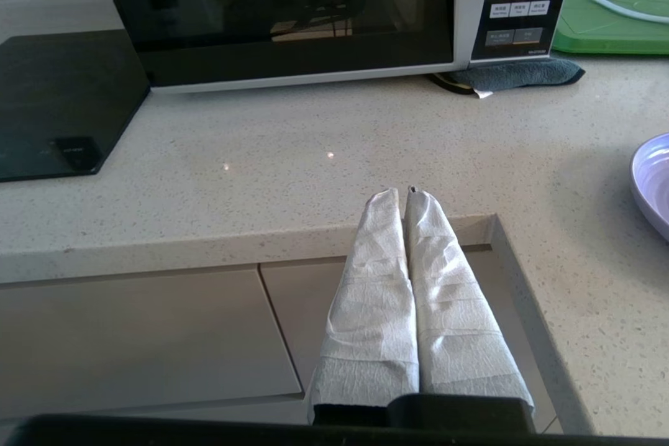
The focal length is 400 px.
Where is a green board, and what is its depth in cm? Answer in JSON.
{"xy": [598, 31], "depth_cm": 56.6}
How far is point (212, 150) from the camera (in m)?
0.435
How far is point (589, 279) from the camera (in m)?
0.295
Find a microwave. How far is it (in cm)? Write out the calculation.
Location: (212, 44)
Edges: (133, 46), (550, 46)
Size in pixels = 550 - 133 = 417 px
Physical size ~ 48.1 cm
Depth = focal length * physical size / size in pixels = 400 * 48.1 / 417 = 46.1 cm
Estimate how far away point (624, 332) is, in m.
0.264
